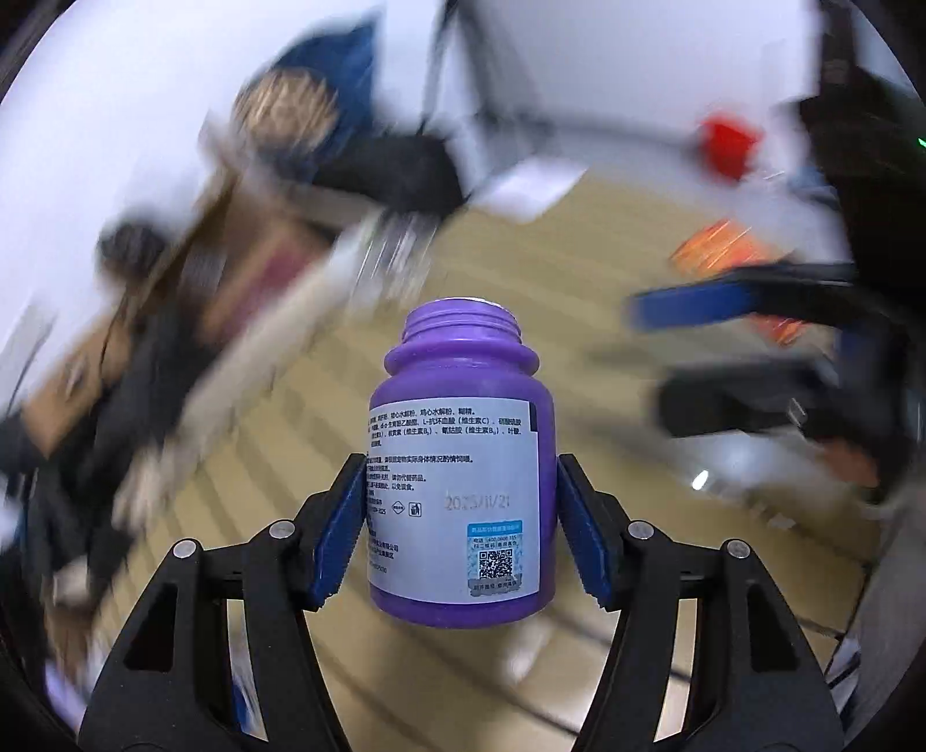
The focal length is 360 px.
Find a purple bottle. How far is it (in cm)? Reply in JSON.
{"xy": [461, 468], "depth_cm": 8.5}
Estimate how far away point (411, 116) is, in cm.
85.6
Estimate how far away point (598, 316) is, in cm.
27.5
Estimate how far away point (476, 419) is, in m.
0.09
